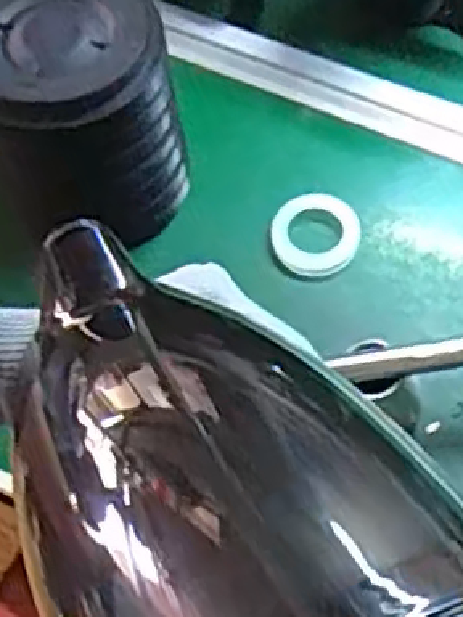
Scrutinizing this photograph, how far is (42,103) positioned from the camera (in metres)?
0.543

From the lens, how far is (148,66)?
0.559 m

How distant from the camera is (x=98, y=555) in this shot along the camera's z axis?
391mm

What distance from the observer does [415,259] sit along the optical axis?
0.636m

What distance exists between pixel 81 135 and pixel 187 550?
26.9 centimetres

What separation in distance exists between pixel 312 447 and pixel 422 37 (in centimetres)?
46.3

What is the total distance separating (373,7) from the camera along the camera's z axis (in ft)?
2.403

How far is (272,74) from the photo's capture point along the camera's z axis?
2.332 ft

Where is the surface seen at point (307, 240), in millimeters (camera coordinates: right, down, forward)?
(52, -46, 643)

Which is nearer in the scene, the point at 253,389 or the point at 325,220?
the point at 253,389

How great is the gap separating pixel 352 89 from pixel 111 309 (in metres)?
0.417

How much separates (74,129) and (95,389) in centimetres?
23.9

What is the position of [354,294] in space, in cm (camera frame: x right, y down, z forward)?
(8.2, -0.9, 63.1)

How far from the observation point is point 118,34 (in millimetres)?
563

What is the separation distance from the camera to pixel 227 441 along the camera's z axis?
36.6 centimetres

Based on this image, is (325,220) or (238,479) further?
(325,220)

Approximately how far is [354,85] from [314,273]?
5.89 inches

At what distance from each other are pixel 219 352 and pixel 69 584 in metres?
0.127

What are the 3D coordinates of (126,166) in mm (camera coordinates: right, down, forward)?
(-63, -86, 601)

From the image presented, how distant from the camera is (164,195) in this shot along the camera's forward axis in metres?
0.646
